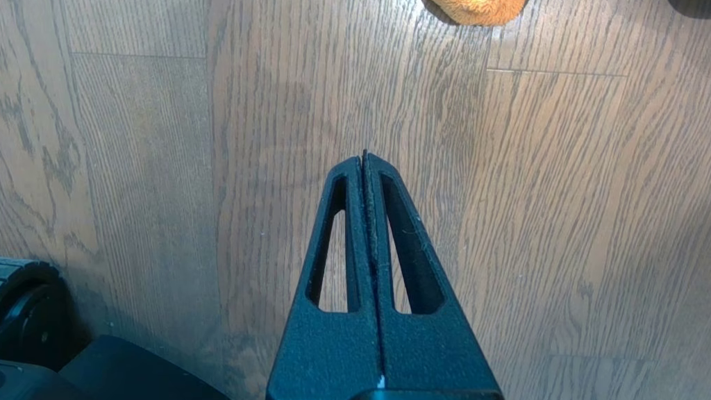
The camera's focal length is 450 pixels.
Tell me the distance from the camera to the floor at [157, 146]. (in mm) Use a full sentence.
The estimated depth of the floor at [157, 146] from the camera is 419 millimetres.
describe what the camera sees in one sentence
A closed black gripper points out over a brown wood floor, with a fuzzy orange item partly in view at the top and dark equipment at the lower left.
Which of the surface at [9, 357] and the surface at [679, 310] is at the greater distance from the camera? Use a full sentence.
Of the surface at [9, 357] and the surface at [679, 310], the more remote from the camera is the surface at [679, 310].
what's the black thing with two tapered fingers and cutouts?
the robot's gripper
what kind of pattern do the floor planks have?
wood grain
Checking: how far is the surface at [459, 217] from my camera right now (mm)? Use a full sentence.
The range from the camera to the surface at [459, 217] is 449 millimetres.
